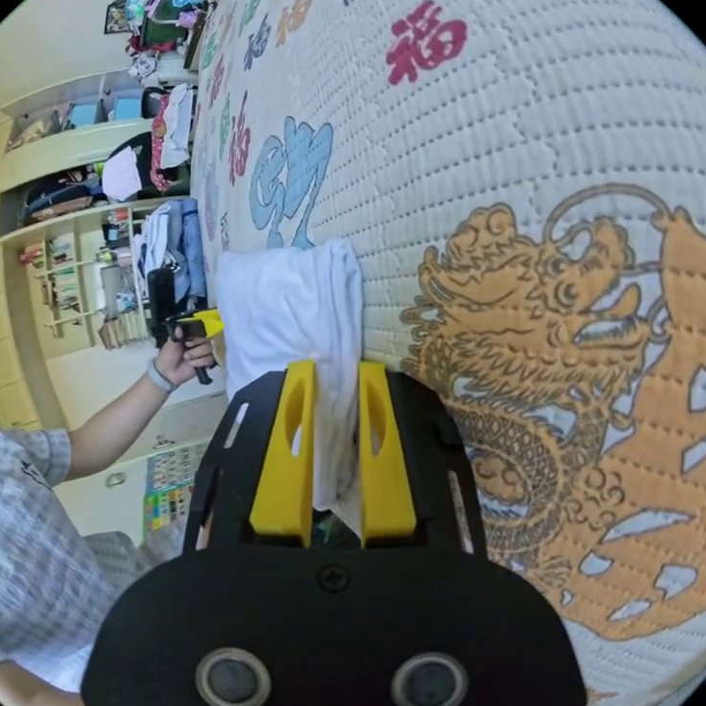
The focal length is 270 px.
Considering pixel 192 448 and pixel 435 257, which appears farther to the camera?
pixel 192 448

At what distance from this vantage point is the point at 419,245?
9.4cm

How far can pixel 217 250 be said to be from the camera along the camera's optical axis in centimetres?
40.7

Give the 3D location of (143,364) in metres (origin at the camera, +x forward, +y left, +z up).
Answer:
(1.976, 1.867, -0.073)

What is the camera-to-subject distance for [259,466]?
70mm

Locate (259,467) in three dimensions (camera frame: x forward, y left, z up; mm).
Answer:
(70, 26, -32)

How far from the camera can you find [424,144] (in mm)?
79

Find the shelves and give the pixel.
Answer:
(72, 285)

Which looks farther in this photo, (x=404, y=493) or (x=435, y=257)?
(x=435, y=257)

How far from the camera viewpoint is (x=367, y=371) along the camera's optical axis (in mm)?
112

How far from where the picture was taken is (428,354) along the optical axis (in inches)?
4.01

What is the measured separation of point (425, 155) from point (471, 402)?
0.289ft

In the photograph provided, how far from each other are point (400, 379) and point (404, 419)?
0.87 inches

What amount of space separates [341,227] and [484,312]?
0.085m

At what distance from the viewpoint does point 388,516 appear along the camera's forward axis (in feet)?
0.194

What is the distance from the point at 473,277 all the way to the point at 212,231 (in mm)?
491

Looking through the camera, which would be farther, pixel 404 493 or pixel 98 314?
pixel 98 314

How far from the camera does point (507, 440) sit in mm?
78
